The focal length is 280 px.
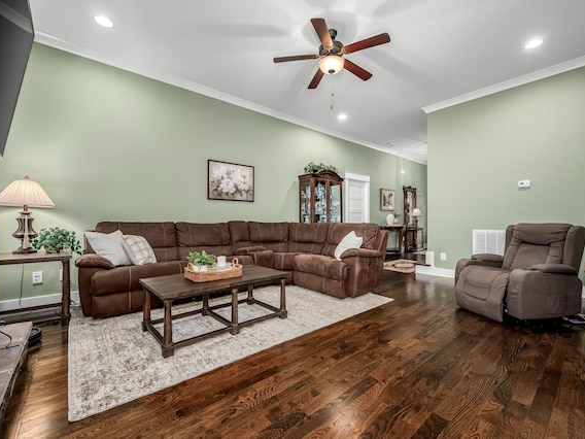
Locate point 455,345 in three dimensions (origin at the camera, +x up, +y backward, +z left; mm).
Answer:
(-999, -2131, -1295)

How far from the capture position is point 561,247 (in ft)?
9.08

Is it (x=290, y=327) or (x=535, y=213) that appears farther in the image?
(x=535, y=213)

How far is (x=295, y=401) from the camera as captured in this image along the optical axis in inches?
59.8

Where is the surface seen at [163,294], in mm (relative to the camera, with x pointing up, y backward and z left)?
(-537, -2027, 923)

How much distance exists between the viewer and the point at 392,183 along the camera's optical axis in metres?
7.83

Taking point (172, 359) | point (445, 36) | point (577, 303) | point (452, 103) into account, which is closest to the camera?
point (172, 359)

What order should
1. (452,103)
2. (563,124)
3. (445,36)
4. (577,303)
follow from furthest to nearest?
(452,103) > (563,124) > (445,36) > (577,303)

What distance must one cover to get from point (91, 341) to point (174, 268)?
98 centimetres

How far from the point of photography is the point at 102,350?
2.12 metres

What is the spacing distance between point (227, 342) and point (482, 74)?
180 inches

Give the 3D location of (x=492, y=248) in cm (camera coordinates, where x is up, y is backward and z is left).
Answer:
(-44, -404, -303)

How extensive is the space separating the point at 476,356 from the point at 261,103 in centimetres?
453

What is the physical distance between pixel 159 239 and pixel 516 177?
16.4ft

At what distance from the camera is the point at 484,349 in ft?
6.75

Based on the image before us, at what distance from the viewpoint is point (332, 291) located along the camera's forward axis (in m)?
3.44

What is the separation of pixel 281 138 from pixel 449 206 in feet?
10.7

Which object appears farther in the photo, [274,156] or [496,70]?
[274,156]

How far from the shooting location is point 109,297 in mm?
2752

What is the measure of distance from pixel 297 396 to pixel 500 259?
115 inches

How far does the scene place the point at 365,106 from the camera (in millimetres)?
4824

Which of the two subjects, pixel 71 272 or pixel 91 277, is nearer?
pixel 91 277

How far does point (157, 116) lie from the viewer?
390 cm
